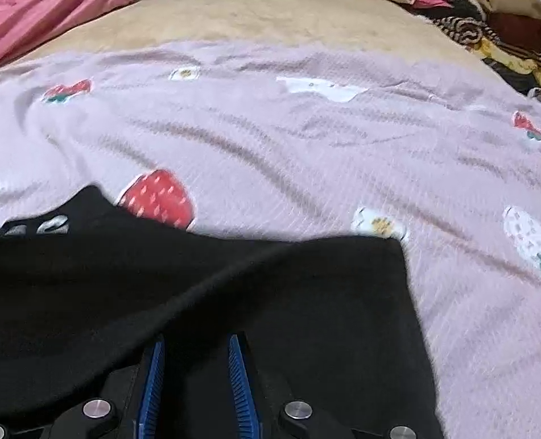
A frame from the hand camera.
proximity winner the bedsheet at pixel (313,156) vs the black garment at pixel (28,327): the black garment
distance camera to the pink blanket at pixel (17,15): 0.589 m
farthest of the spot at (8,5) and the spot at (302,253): the spot at (8,5)
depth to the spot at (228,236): 0.190 m
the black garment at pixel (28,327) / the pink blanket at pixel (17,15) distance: 0.894 m
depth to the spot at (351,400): 0.117 m
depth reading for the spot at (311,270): 0.153 m
